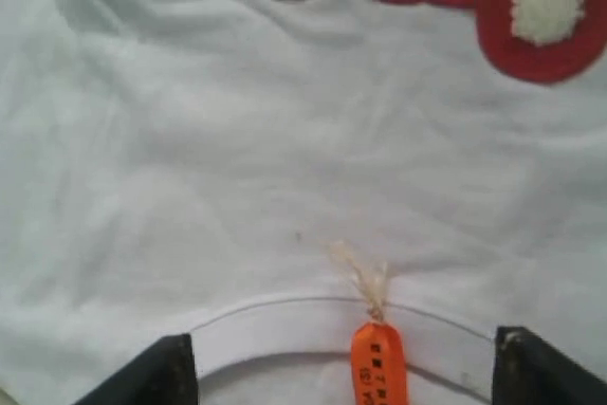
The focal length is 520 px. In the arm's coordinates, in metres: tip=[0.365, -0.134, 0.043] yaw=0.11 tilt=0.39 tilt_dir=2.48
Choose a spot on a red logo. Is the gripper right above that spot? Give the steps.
Red logo: at (546, 37)
Going straight down, the gripper lands at: (389, 311)
Error right in the image ≈ 0.046 m
Error up in the image ≈ 0.086 m
Image right, in the arm's axes = (cos(yaw), sin(yaw)) = (cos(0.11), sin(0.11)) = (0.994, 0.110)
Image up, in the arm's axes = (-sin(yaw), cos(yaw)) = (-0.110, 0.994)
Move = error right · image right + error up · image up = 0.046 · (0.994, 0.110) + 0.086 · (-0.110, 0.994) = (0.036, 0.091) m
Goal = tip + move = (0.365, -0.134) + (0.036, 0.091) = (0.401, -0.043) m
Length of the move = √(0.036² + 0.091²) = 0.098 m
Lined up (within 0.02 m)? 0.098 ≥ 0.02, so no
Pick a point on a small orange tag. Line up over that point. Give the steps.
Small orange tag: at (381, 389)
Going straight down, the gripper lands at: (389, 311)
Error right in the image ≈ -0.001 m
Error up in the image ≈ -0.024 m
Image right, in the arm's axes = (cos(yaw), sin(yaw)) = (cos(0.11), sin(0.11)) = (0.994, 0.110)
Image up, in the arm's axes = (-sin(yaw), cos(yaw)) = (-0.110, 0.994)
Move = error right · image right + error up · image up = -0.001 · (0.994, 0.110) + (-0.024) · (-0.110, 0.994) = (0.002, -0.024) m
Goal = tip + move = (0.365, -0.134) + (0.002, -0.024) = (0.367, -0.158) m
Length of the move = √(0.002² + (-0.024)²) = 0.024 m
Already lined up (within 0.02 m)? 0.024 ≥ 0.02, so no
